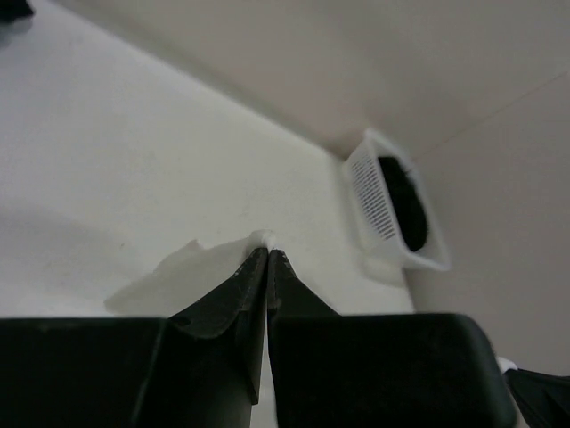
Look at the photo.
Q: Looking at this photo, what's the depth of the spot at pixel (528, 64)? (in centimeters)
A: From where the picture was taken, the spot at pixel (528, 64) is about 74.2 cm away.
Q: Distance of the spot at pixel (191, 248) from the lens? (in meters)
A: The estimated depth of the spot at pixel (191, 248) from the camera is 0.482 m.
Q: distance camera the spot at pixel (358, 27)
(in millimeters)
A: In this image, the depth of the spot at pixel (358, 27) is roughly 624 mm.
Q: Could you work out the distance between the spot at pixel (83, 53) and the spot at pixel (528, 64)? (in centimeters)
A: The distance of the spot at pixel (83, 53) from the spot at pixel (528, 64) is about 86.3 cm.
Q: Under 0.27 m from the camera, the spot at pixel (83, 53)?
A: No.
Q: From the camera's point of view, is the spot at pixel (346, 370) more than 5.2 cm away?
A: No.
